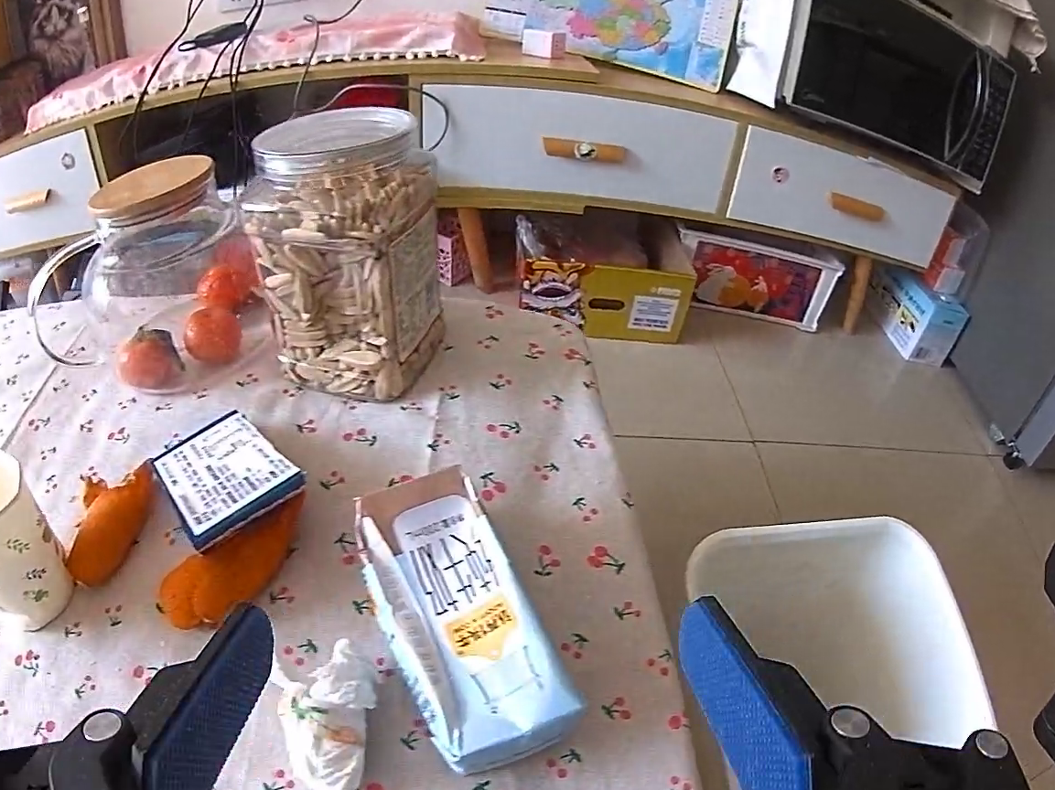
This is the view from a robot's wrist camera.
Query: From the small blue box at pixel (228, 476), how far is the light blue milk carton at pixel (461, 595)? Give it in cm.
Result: 11.6 centimetres.
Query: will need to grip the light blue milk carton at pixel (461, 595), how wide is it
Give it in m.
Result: 0.054 metres.
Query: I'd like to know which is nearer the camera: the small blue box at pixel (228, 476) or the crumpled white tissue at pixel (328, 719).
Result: The crumpled white tissue.
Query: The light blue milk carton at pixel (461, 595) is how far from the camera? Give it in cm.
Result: 21.3 centimetres.
